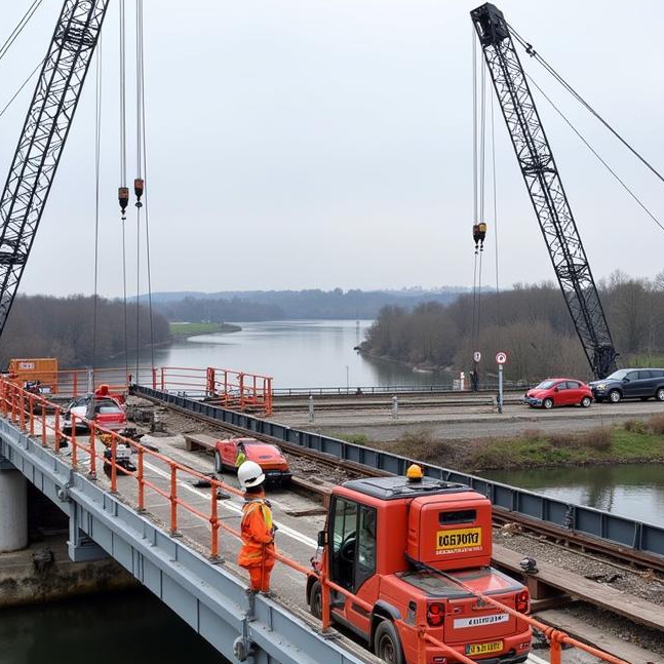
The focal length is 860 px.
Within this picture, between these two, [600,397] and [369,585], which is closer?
[369,585]

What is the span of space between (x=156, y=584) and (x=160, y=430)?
42.6 ft

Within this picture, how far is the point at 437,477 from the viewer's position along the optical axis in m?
16.9

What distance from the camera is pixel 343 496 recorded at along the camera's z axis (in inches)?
352

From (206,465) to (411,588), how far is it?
493 inches

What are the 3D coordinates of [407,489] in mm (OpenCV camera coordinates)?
(769, 1583, 8642)

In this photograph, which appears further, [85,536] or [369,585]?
[85,536]

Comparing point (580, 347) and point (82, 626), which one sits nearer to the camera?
point (82, 626)

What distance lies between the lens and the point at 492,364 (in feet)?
242

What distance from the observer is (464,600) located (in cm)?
750

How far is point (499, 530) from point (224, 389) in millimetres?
20996

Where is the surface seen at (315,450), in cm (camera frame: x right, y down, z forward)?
(-40, 299, 2184)

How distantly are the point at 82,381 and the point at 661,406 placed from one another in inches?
1498

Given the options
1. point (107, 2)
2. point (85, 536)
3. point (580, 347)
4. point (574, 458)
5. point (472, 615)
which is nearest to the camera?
point (472, 615)

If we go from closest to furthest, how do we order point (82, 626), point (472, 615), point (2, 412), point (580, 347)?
point (472, 615), point (82, 626), point (2, 412), point (580, 347)

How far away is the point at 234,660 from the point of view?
956cm

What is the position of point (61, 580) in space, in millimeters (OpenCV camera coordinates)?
(-6467, 5959, 21062)

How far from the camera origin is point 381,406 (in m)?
38.1

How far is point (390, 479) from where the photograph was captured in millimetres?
9393

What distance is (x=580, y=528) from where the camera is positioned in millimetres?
13746

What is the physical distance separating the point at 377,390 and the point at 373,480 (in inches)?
1455

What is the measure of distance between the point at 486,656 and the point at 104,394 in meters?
20.1

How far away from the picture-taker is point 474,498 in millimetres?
8418
